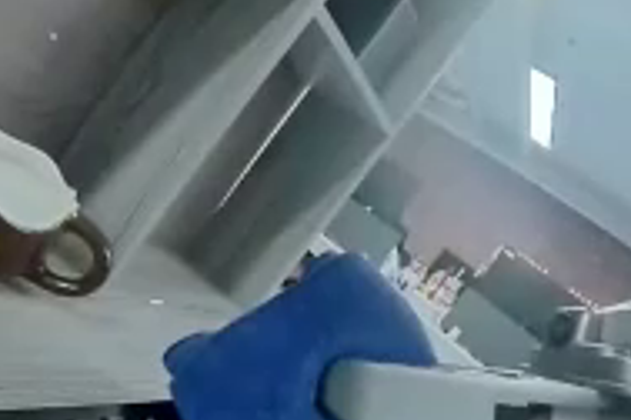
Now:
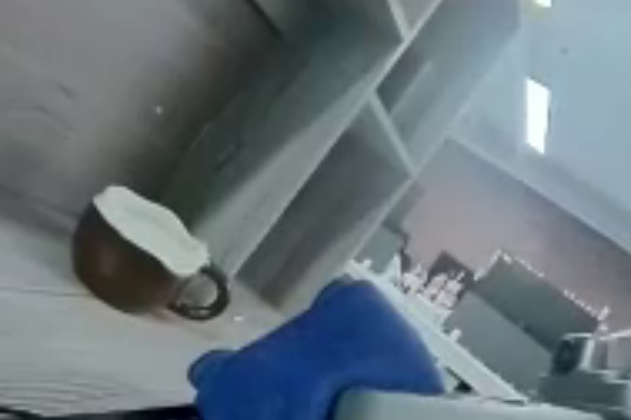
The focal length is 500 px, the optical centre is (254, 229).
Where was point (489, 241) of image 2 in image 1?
[491, 239]
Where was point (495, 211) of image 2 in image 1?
[500, 210]
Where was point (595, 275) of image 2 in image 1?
[601, 274]
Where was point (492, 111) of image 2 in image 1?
[495, 103]
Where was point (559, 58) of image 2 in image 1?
[565, 49]
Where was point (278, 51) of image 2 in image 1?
out of view
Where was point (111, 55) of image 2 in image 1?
out of view
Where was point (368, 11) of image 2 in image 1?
out of view
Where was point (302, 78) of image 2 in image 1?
out of view
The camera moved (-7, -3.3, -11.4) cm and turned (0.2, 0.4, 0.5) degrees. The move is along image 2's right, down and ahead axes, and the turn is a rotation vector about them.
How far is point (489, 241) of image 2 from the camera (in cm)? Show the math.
Match in image 1: (491, 239)
Lens distortion: too large to triangulate
Estimated depth: about 522.2 cm
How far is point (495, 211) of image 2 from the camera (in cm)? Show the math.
Match in image 1: (500, 210)
Lens distortion: too large to triangulate
Estimated depth: about 526.3 cm
